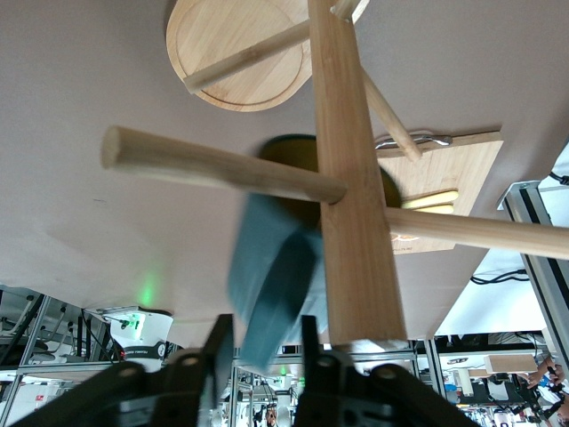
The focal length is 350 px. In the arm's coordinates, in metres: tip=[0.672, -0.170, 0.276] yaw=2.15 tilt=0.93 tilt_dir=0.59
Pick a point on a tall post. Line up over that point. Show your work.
Tall post: at (349, 178)
Going straight down, the gripper lands at: (265, 341)
Error right in the picture ≈ 0.035 m
Error up in the picture ≈ 0.074 m
Picture right, in the arm's axes = (cos(yaw), sin(yaw)) = (cos(2.15), sin(2.15)) = (-0.547, 0.837)
Picture up, in the arm's axes = (-sin(yaw), cos(yaw)) = (-0.837, -0.547)
Move = error right × picture right + error up × picture up = 0.035 × (-0.547, 0.837) + 0.074 × (-0.837, -0.547) = (-0.081, -0.011) m
Goal = tip + move = (0.672, -0.170) + (-0.081, -0.011) = (0.591, -0.181) m
Distance to move = √((-0.081)² + (-0.011)²) = 0.082 m
Lined up already (within 0.02 m)? 0.082 ≥ 0.02, so no
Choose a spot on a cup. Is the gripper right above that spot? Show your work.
Cup: at (271, 283)
Going straight down, the gripper lands at: (265, 341)
Error right in the picture ≈ 0.005 m
Error up in the picture ≈ 0.029 m
Picture right, in the arm's axes = (cos(yaw), sin(yaw)) = (cos(2.15), sin(2.15)) = (-0.547, 0.837)
Picture up, in the arm's axes = (-sin(yaw), cos(yaw)) = (-0.837, -0.547)
Move = error right × picture right + error up × picture up = 0.005 × (-0.547, 0.837) + 0.029 × (-0.837, -0.547) = (-0.027, -0.012) m
Goal = tip + move = (0.672, -0.170) + (-0.027, -0.012) = (0.645, -0.182) m
Distance to move = √((-0.027)² + (-0.012)²) = 0.030 m
Lined up (within 0.02 m)? 0.030 ≥ 0.02, so no
